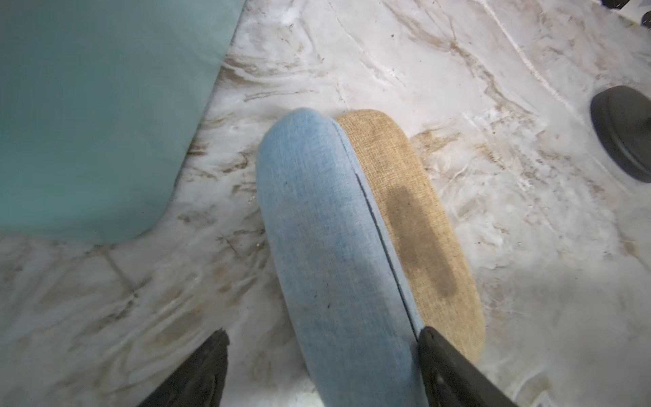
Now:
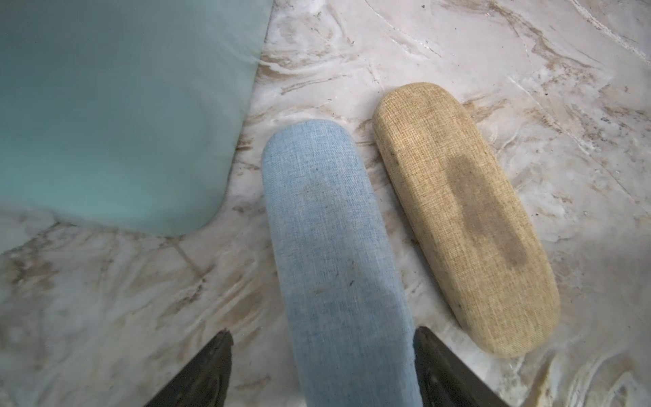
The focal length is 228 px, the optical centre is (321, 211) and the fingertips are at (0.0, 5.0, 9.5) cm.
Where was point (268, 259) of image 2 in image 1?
[213, 275]
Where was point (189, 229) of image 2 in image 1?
[124, 237]
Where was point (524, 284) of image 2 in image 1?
[453, 314]
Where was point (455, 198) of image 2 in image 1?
[393, 230]
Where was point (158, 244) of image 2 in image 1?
[83, 251]
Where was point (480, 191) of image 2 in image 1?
[417, 223]
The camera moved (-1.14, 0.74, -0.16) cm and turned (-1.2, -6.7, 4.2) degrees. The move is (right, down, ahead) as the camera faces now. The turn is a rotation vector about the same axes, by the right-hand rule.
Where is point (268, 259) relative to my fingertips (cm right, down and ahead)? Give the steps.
In image 1: (213, 275)
Lens distortion: small
With the camera's turn undone = (213, 275) rotated by (1.2, 6.7, -4.2) degrees = (249, 274)
Disparity in x = 249 − 268 = -19 px
Pixels from centre = 249 − 321 = -72 px
Depth = (focal length × move right − pixels from centre × move ahead) ÷ disparity = (228 × (-1.14) − (-72) × (-0.16)) ÷ (-19) = (-259.92 − 11.52) ÷ (-19) = -271.44 ÷ (-19) = 14.3 cm
Right of the camera ≈ -3.3 cm
Down from the camera ≈ 2.8 cm
Offset = (right, down, depth) − fingertips = (-3.3, 2.8, 14.3) − (0.0, 5.0, 9.5) = (-3.3, -2.2, 4.8) cm
Between the fingers? no
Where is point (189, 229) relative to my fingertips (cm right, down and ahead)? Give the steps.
In image 1: (124, 237)
Lens distortion: small
With the camera's turn undone = (124, 237) rotated by (1.2, 6.7, -4.2) degrees = (169, 242)
Disparity in x = 169 − 189 = -20 px
Pixels from centre = 169 − 321 = -152 px
Depth = (focal length × move right − pixels from centre × move ahead) ÷ disparity = (228 × (-1.14) − (-152) × (-0.16)) ÷ (-20) = (-259.92 − 24.32) ÷ (-20) = -284.24 ÷ (-20) = 14.2 cm
Right of the camera = (x − centre x) × depth ÷ focal length = (189 − 321) × 14.2 ÷ 228 = -8.2 cm
Down from the camera = (y − centre y) × depth ÷ focal length = (229 − 211) × 14.2 ÷ 228 = 1.1 cm
Offset = (right, down, depth) − fingertips = (-8.2, 1.1, 14.2) − (0.0, 5.0, 9.5) = (-8.2, -3.9, 4.7) cm
Between the fingers? no
